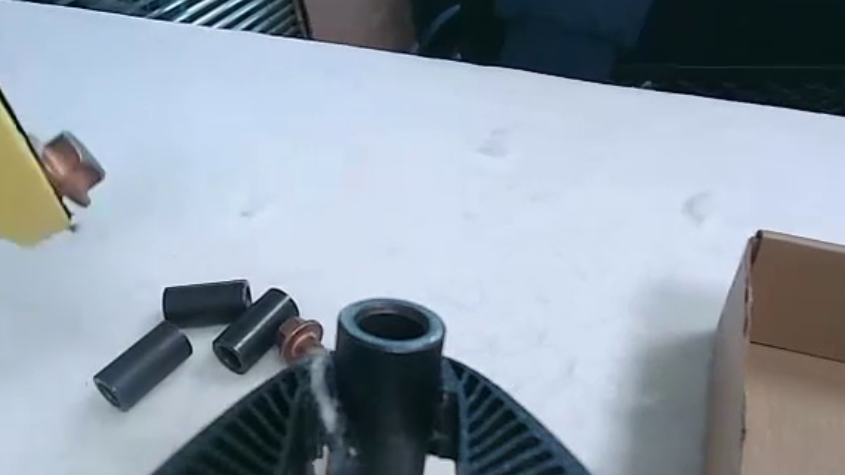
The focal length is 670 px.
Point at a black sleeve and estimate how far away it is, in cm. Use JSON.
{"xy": [388, 354], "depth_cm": 11.4}
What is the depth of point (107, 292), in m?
0.30
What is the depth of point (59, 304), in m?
0.29
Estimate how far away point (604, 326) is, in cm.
27.4
